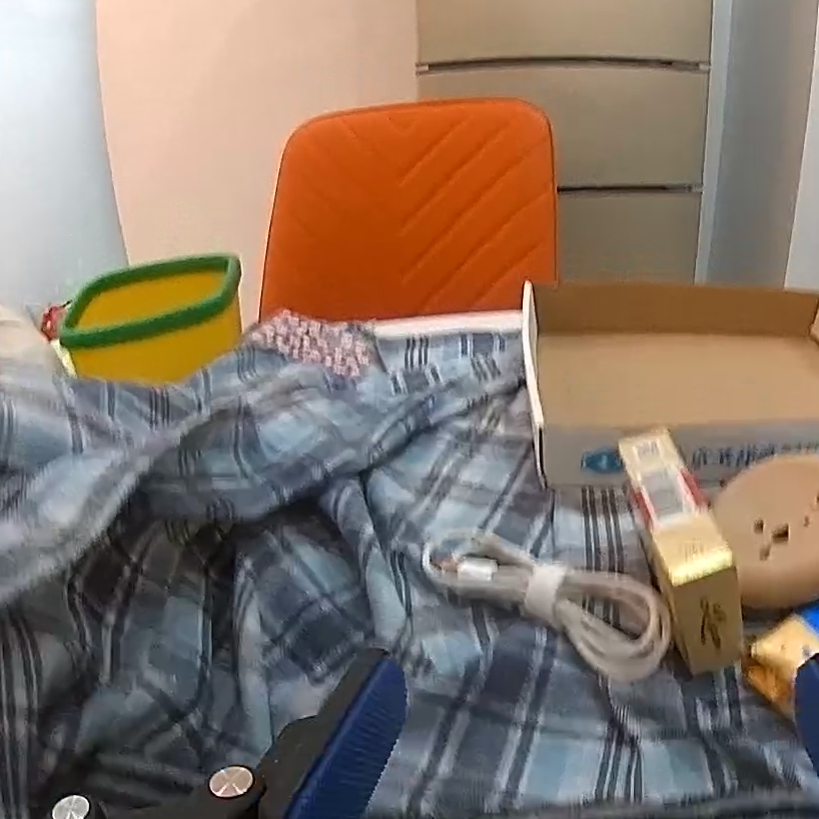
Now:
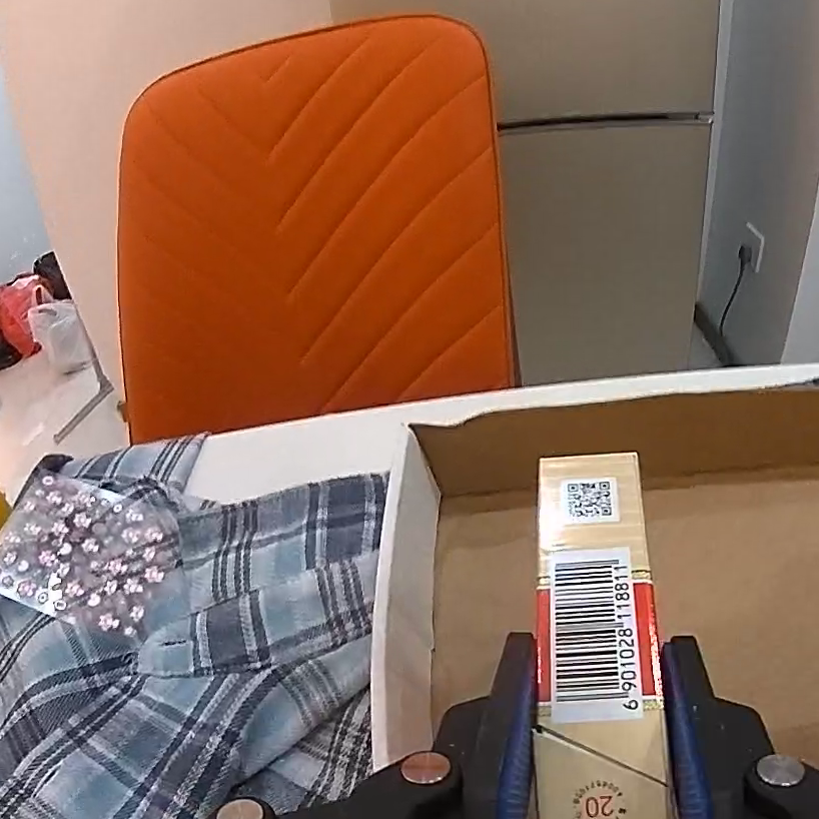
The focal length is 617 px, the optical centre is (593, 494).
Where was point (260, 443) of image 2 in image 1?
[419, 322]
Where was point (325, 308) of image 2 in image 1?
[431, 286]
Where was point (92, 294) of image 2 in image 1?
hidden
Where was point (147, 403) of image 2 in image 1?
hidden
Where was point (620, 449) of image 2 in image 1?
[630, 310]
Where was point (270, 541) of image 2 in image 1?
[439, 349]
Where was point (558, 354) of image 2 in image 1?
hidden
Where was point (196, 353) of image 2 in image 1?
[326, 314]
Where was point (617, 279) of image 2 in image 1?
hidden
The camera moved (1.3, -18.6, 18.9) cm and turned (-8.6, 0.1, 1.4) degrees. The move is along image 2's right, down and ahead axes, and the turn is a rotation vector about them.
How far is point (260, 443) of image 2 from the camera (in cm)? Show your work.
Match in image 1: (419, 322)
Lens distortion: too large to triangulate
Estimated depth ≈ 27.2 cm
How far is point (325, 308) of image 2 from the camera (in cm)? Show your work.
Match in image 1: (431, 286)
Lens distortion: too large to triangulate
Estimated depth ≈ 42.9 cm
